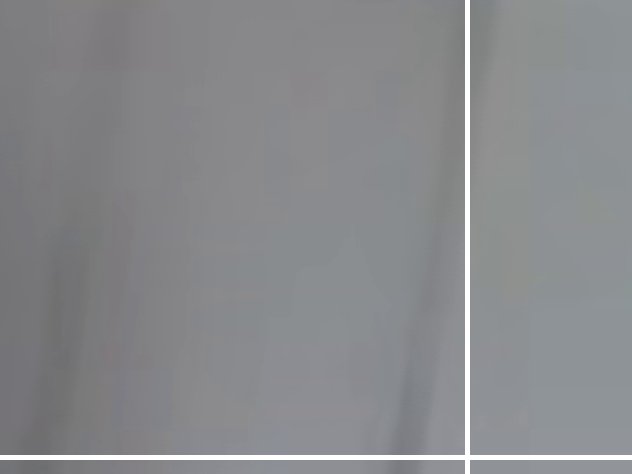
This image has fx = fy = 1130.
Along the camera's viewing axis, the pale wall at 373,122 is 883 mm out.
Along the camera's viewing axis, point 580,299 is 866 mm out.
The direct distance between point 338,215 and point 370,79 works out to 109 mm.
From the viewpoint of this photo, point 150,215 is 700 mm away.
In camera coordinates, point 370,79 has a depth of 872 mm.
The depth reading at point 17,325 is 634 mm.
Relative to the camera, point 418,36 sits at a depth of 917 mm.
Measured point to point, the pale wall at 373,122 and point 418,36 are 90 mm apart.
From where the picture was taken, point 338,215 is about 865 mm away.
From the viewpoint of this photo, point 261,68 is 763 mm away.
